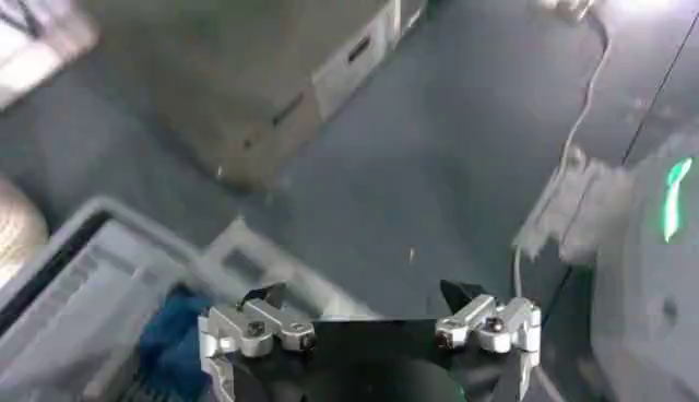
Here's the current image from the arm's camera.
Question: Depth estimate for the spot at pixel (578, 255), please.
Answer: 535 mm

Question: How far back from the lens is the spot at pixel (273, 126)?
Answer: 572 mm

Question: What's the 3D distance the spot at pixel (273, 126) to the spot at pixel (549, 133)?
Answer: 486 mm

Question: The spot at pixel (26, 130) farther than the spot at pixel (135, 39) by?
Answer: 465 mm

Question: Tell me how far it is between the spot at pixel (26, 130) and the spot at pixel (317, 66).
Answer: 746 mm

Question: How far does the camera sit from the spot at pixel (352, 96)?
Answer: 742 mm

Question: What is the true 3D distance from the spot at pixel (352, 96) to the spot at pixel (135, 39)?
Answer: 439 mm

